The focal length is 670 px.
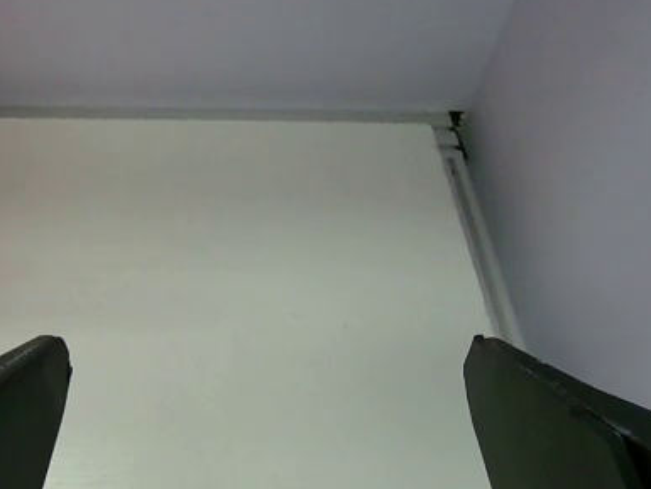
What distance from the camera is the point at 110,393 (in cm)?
51.1

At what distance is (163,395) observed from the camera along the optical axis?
51.8 cm

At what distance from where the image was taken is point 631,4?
506 millimetres

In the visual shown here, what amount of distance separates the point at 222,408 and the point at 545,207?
33.7 centimetres

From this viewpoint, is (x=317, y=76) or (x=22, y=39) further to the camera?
(x=317, y=76)

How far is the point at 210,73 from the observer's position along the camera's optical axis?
0.70 m

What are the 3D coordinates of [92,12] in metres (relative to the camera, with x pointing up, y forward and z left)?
(0.222, 0.622, 0.224)

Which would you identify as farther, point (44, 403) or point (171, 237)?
point (171, 237)

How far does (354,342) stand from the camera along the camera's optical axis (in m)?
0.58

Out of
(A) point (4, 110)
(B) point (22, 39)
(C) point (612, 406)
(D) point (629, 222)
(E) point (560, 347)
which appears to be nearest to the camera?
(C) point (612, 406)

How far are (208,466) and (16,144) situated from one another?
0.38m

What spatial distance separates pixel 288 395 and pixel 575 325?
0.25 meters

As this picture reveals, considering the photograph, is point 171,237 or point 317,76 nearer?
point 171,237

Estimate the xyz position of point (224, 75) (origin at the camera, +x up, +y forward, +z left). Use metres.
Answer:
(0.179, 0.703, 0.108)

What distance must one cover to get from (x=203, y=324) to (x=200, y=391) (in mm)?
62

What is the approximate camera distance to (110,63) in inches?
26.42

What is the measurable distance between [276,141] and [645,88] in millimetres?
349

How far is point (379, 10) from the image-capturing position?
26.14 inches

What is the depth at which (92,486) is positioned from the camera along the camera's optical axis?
0.47 m

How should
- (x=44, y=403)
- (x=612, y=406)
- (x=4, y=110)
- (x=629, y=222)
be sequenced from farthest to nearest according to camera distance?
(x=4, y=110) → (x=629, y=222) → (x=44, y=403) → (x=612, y=406)

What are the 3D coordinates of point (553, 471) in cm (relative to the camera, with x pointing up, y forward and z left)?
(-3.5, 10.4, -3.5)

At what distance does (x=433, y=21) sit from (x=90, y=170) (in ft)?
1.22

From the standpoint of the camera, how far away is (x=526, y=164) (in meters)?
0.65
